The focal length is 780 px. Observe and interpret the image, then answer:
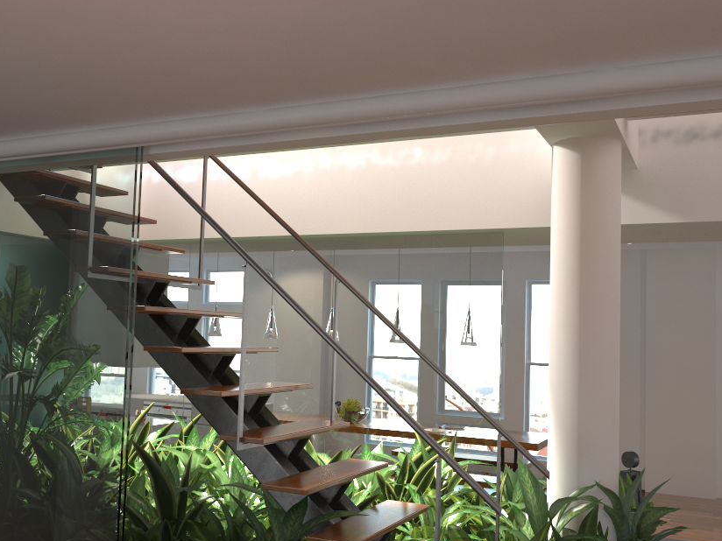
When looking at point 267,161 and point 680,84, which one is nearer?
point 680,84

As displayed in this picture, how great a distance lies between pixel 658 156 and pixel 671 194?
0.23 meters

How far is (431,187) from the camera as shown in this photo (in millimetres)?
4949

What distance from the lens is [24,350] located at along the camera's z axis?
313 centimetres

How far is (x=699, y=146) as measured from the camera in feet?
14.2

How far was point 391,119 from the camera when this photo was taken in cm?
251

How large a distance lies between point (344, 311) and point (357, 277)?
0.82 feet

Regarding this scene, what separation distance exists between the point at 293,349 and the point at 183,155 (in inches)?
102

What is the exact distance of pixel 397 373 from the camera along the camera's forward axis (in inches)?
200

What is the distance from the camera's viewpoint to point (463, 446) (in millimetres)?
4859

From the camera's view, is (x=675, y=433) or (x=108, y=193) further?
(x=675, y=433)

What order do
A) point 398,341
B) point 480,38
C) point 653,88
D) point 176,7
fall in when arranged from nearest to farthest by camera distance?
point 176,7 → point 480,38 → point 653,88 → point 398,341

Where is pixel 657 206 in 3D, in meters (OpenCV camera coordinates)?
(1.64, -0.36, 4.38)

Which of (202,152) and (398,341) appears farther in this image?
(398,341)

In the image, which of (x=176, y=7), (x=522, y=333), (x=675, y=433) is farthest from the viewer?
(x=522, y=333)

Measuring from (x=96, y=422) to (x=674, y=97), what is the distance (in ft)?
7.51

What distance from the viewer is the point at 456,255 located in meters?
4.99

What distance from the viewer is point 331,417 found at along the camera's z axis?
144 inches

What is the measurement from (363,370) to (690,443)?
682 cm

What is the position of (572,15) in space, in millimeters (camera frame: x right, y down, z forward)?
(493, -595, 1844)

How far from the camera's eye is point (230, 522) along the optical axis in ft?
11.2

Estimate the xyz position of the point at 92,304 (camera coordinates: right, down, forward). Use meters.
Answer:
(-1.05, 0.13, 3.00)

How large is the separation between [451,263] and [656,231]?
123cm
